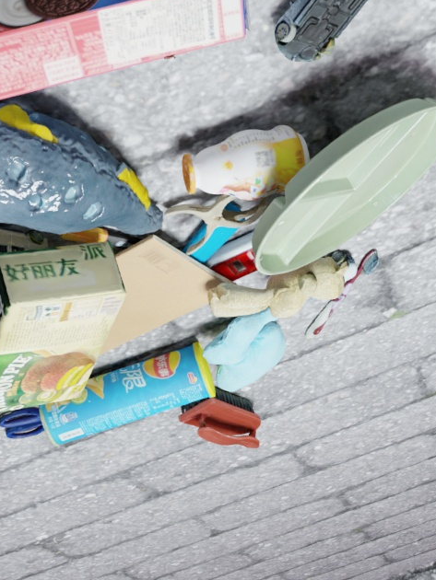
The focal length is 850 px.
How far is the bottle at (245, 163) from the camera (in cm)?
75.2
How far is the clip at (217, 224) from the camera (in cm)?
81.0
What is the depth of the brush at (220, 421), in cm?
119.9
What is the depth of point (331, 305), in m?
1.04
